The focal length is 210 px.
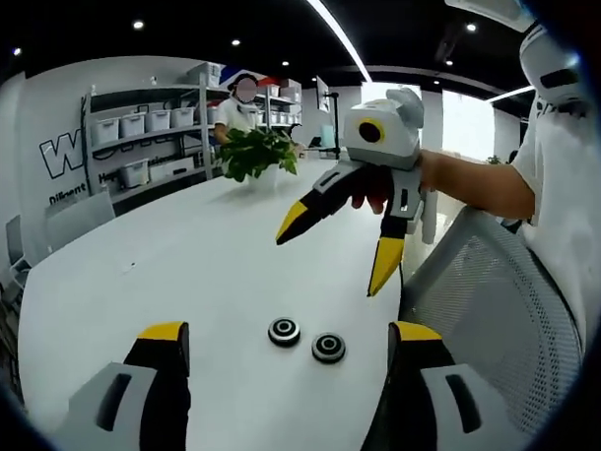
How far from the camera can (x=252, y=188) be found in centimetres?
93.2

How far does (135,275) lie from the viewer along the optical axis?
0.374m

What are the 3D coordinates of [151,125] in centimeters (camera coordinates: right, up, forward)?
(-155.6, 106.1, 158.4)

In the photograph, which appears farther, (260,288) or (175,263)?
(175,263)

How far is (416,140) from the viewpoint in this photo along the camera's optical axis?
170 millimetres

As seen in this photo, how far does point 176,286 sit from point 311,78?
601.6 cm

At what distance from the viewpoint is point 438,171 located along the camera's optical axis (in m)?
0.238

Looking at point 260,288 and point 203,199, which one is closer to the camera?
point 260,288

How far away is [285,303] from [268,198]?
0.586 metres

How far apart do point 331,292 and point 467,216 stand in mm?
267

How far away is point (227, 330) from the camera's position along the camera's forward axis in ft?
0.885

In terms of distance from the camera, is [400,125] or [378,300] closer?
[400,125]

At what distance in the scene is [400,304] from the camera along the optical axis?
0.327m

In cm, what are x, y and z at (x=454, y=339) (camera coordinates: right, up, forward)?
(19.0, -13.8, 17.4)

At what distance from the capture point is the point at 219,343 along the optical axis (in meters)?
0.246

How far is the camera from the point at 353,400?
0.554 ft

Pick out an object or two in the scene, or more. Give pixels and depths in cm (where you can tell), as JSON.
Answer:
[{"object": "strip light", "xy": [335, 27]}, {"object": "leafy plant", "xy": [258, 153], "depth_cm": 82.2}]

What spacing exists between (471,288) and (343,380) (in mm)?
201
